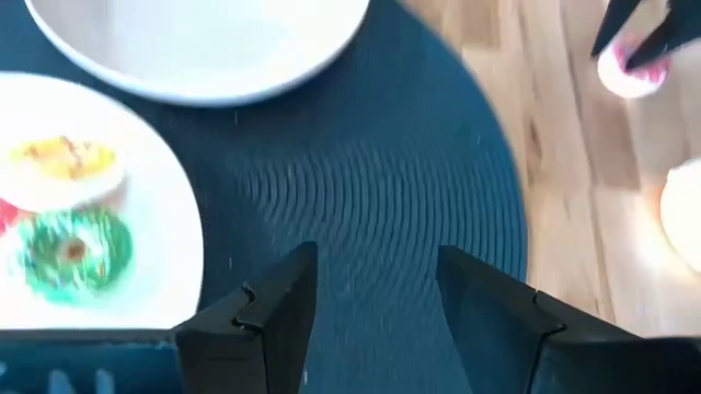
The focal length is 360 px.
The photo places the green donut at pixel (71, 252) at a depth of 0.16 metres.
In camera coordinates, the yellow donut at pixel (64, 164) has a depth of 0.17 metres.
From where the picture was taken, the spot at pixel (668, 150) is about 0.26 metres away.
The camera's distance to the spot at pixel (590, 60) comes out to 0.27 metres.
